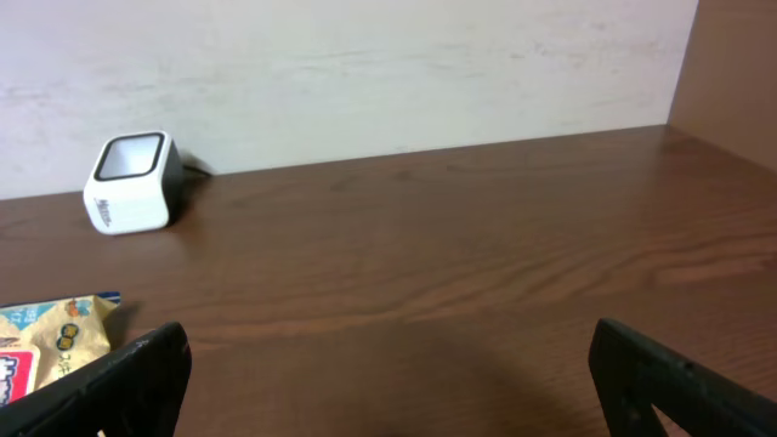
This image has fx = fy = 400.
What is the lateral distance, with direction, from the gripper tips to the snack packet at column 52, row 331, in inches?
Roughly 9.3 inches to the left.
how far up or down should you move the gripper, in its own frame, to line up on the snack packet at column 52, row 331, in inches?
Move 4.6 inches down.
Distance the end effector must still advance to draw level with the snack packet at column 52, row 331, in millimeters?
Looks like 144 millimeters.
